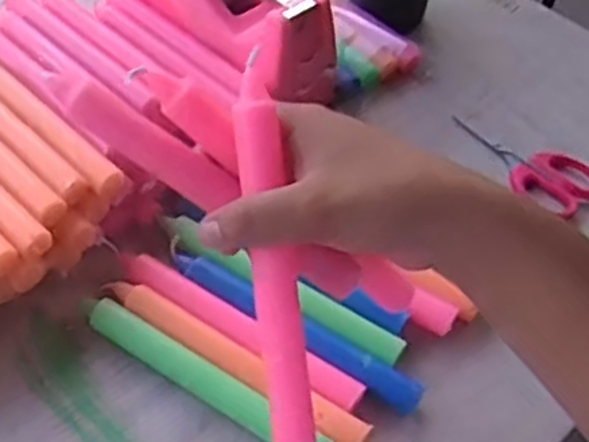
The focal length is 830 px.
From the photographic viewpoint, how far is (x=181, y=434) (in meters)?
0.440

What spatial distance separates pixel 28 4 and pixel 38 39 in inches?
1.64

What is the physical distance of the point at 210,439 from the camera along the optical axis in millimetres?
440

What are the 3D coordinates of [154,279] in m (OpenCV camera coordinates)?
(-0.082, 0.034, 0.481)

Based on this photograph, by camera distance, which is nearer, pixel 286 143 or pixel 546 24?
pixel 286 143

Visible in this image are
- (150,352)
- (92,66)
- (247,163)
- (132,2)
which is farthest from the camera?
(132,2)

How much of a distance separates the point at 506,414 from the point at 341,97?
0.260 meters

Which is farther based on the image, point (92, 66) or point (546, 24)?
point (546, 24)

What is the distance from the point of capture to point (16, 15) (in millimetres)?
551

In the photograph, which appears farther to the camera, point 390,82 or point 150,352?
point 390,82

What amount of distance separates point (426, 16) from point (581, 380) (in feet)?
1.346

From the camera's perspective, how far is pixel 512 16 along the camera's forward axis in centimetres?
70.5

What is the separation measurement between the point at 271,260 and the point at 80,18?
0.940 feet

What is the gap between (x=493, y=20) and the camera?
69.9cm

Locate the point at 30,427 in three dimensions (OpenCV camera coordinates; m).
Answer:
(-0.141, 0.110, 0.429)

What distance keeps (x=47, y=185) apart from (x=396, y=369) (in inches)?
8.75

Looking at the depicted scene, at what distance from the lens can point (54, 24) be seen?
548 millimetres

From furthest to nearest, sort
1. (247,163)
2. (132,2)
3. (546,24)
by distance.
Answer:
(546,24), (132,2), (247,163)

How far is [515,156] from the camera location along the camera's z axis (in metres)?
0.608

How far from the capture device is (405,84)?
64.8 centimetres

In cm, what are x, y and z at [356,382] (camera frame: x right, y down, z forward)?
(3.3, 8.8, 45.9)

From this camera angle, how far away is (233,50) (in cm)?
56.9

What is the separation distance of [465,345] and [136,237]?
0.686ft
